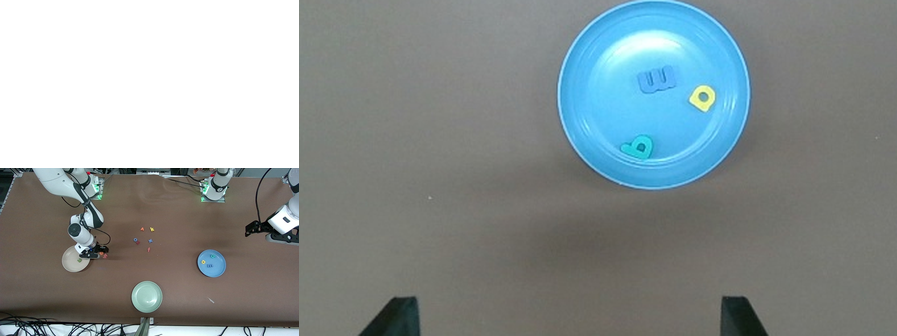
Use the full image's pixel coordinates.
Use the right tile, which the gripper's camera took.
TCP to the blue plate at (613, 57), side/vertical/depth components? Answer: Right 20 mm / up 90 mm / forward 385 mm
